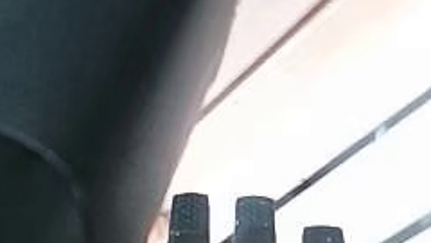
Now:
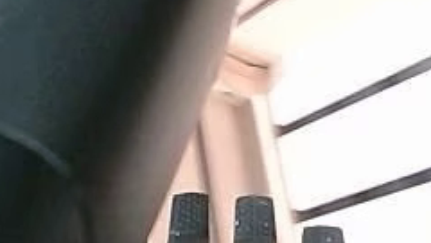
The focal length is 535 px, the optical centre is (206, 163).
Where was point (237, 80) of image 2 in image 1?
hidden
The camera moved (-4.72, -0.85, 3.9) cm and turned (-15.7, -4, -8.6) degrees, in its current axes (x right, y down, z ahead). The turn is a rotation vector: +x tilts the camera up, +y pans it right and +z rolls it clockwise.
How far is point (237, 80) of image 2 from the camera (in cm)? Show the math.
Match in image 1: hidden, so can't triangulate
Estimated depth: about 43.3 cm
